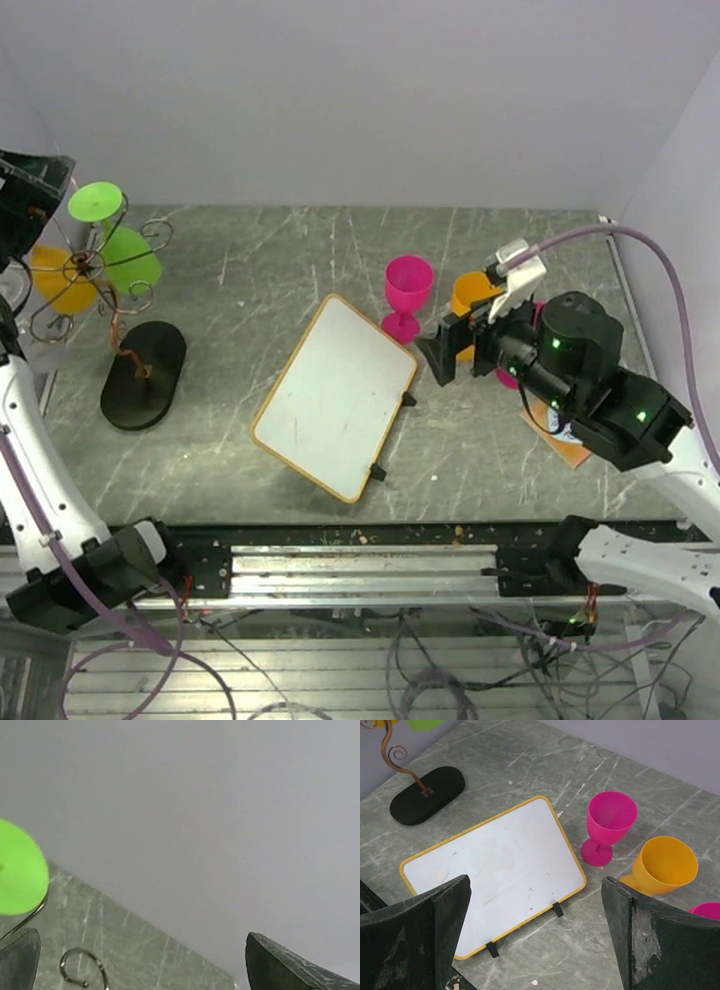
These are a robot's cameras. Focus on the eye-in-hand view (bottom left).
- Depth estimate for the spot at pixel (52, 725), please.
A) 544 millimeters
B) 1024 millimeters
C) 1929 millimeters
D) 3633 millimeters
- A)
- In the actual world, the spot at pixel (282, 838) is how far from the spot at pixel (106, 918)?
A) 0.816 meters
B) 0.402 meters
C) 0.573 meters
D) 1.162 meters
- B)
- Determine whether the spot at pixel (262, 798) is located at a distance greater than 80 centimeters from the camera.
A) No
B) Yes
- A)
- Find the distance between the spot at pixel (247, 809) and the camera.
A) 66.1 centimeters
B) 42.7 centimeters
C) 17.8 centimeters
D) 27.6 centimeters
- A)
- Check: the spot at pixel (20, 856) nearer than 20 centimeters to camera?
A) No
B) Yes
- A)
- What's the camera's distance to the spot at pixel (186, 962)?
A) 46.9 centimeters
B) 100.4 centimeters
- B)
